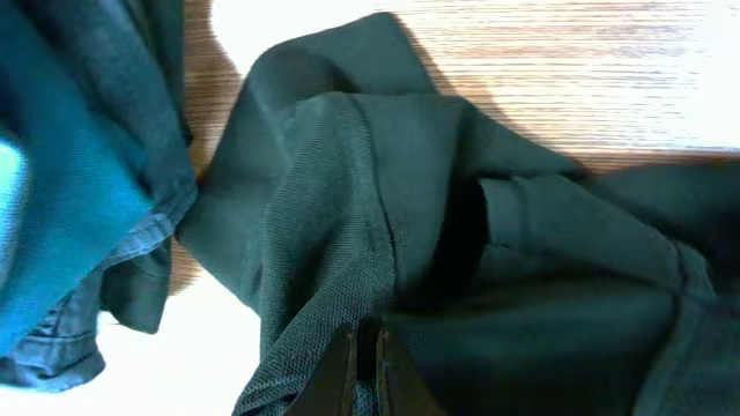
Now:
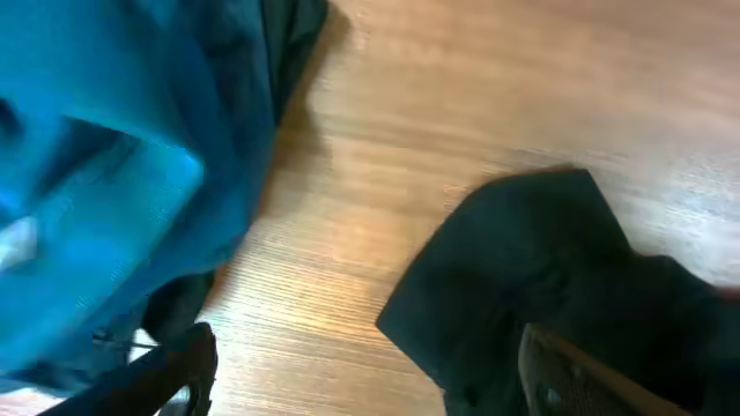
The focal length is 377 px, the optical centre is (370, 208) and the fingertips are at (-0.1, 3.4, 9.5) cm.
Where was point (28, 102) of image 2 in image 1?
out of view
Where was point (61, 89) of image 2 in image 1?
out of view
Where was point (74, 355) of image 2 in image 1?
[26, 354]
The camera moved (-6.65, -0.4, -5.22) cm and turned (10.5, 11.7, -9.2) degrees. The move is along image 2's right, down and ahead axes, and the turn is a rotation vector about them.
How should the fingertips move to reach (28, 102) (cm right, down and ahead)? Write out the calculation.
Same point in image 1: out of view, so can't triangulate
Depth by eye ≈ 12.4 cm
Right of the camera ≈ -11.4 cm
Down from the camera ≈ -3.6 cm
Offset = (right, down, depth) − fingertips = (-11.4, -3.6, 12.4) − (-0.1, 3.4, 9.5) = (-11.3, -7.0, 2.9) cm
Is that point where the fingertips would close? no
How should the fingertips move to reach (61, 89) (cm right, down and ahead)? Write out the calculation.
Same point in image 1: out of view, so can't triangulate
Depth by eye ≈ 12.3 cm
Right of the camera ≈ -10.2 cm
Down from the camera ≈ -4.0 cm
Offset = (right, down, depth) − fingertips = (-10.2, -4.0, 12.3) − (-0.1, 3.4, 9.5) = (-10.1, -7.4, 2.8) cm
Is that point where the fingertips would close? no
